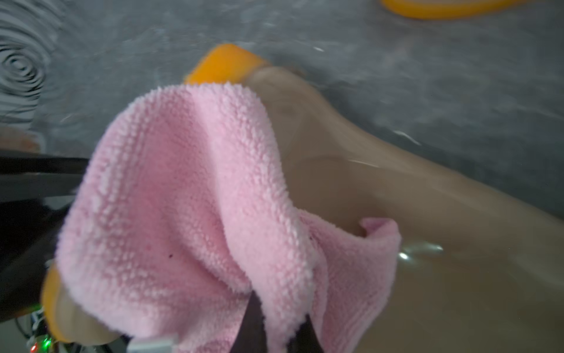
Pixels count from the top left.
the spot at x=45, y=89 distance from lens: 36 cm.
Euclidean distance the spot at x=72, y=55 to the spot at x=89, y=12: 7 cm.
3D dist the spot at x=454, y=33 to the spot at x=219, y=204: 17 cm.
